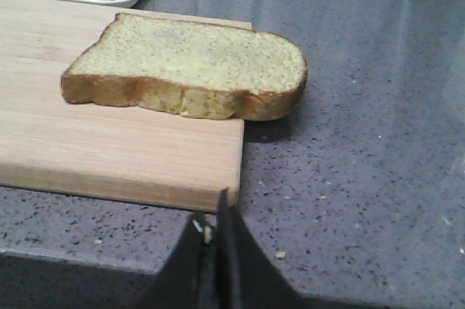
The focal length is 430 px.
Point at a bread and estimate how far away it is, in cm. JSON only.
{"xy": [177, 67], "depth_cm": 26.8}
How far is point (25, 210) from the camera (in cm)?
20.0
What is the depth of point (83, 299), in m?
0.188
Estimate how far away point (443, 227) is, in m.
0.213
